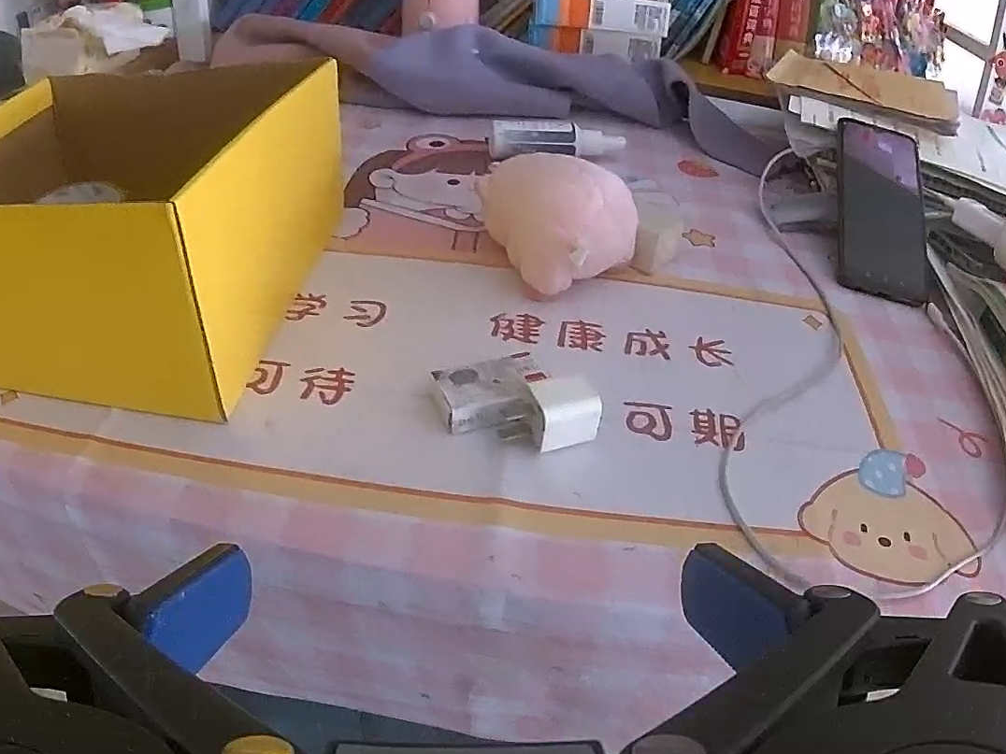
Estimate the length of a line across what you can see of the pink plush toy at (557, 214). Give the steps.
True size ≈ 8.4 cm
Endpoints: (497, 242), (625, 184)
Size in the image = √((625 − 497)² + (242 − 184)²) = 141 px
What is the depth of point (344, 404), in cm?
33.5
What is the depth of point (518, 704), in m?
0.328
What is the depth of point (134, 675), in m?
0.065
